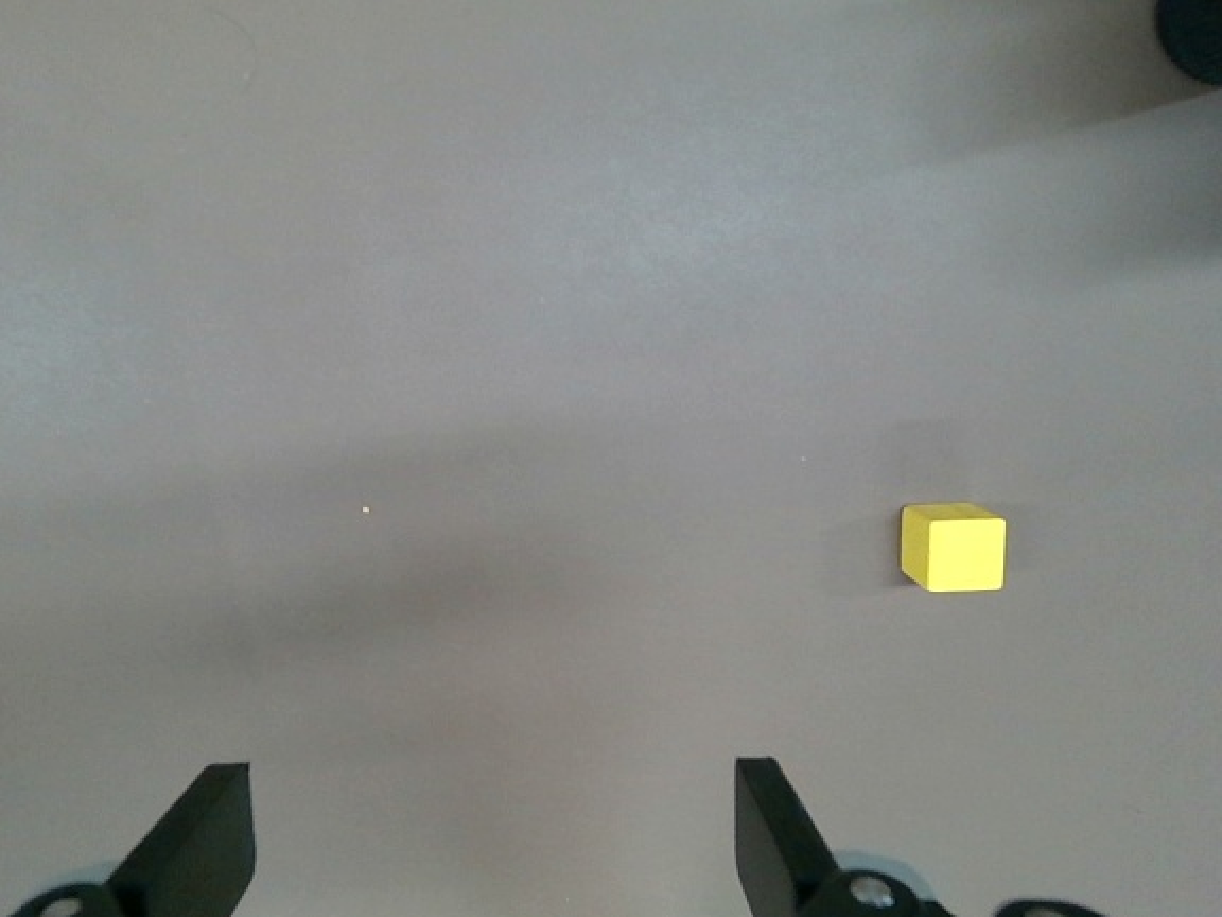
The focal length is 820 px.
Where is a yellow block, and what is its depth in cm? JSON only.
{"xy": [953, 548], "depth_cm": 53.8}
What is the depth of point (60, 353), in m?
0.577
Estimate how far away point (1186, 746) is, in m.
0.609
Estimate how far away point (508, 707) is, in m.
0.619
